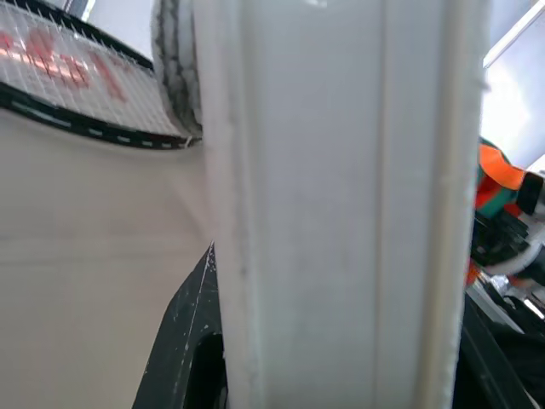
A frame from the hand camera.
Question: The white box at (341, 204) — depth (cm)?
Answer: ~5.7 cm

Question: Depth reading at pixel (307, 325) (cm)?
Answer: ~5.8 cm

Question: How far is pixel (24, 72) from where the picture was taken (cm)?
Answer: ~34.8 cm

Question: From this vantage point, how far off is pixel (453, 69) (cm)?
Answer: ~5.2 cm

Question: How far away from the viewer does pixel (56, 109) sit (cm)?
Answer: ~30.8 cm

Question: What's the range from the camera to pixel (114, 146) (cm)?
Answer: ~35.8 cm

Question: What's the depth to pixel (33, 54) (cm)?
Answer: ~38.7 cm

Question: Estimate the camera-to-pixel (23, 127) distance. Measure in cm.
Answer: ~29.5 cm

